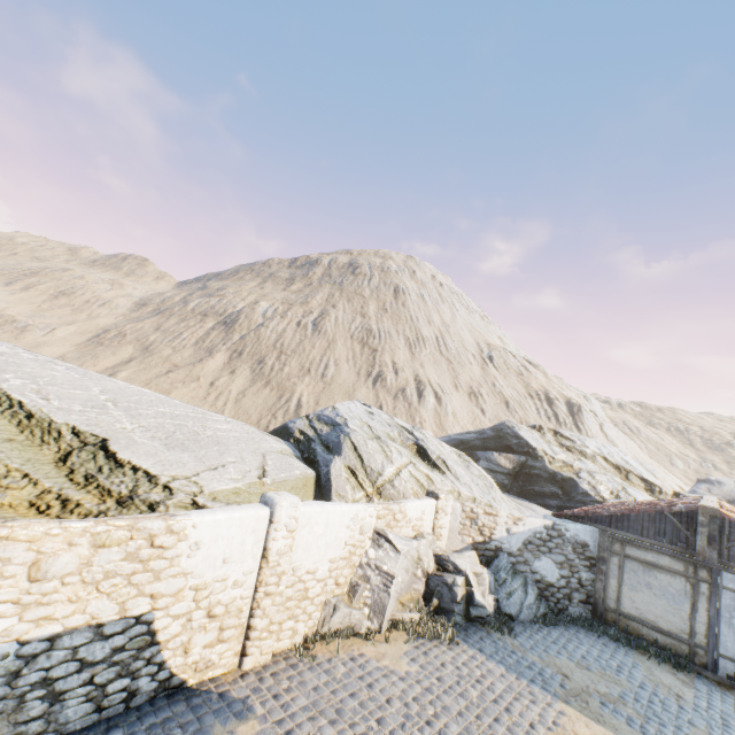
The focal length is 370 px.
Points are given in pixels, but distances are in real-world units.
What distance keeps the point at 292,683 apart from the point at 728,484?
37.0 m

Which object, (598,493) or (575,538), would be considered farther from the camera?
(598,493)

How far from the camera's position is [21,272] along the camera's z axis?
72.2 metres

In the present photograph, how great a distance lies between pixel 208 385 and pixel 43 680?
41.1 meters

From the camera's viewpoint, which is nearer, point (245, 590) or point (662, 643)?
point (245, 590)

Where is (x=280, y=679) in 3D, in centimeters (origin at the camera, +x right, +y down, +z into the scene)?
(-168, 604, 711)

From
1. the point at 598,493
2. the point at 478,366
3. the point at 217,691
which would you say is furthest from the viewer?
the point at 478,366

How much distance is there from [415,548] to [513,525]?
402cm

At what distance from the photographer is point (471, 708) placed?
7.29 m

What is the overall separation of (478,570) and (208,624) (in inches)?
319

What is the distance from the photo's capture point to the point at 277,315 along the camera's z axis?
196 ft

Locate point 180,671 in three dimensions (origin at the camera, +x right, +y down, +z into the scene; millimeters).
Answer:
(-3277, 5334, 6453)

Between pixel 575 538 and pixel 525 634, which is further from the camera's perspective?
pixel 575 538

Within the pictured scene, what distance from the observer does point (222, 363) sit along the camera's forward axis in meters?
48.5

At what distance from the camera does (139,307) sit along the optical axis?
225 feet

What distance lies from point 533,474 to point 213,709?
23231 mm

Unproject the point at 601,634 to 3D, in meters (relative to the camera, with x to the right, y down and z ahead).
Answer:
(7.29, 8.33, 11.46)

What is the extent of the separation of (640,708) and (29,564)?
12.3m

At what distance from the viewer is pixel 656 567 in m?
11.4

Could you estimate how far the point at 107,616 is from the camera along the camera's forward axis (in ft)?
18.5

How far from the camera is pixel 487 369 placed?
198 ft

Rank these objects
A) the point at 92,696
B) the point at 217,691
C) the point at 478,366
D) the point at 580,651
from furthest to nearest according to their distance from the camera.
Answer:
the point at 478,366 → the point at 580,651 → the point at 217,691 → the point at 92,696

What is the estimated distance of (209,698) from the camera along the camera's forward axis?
6.36 metres
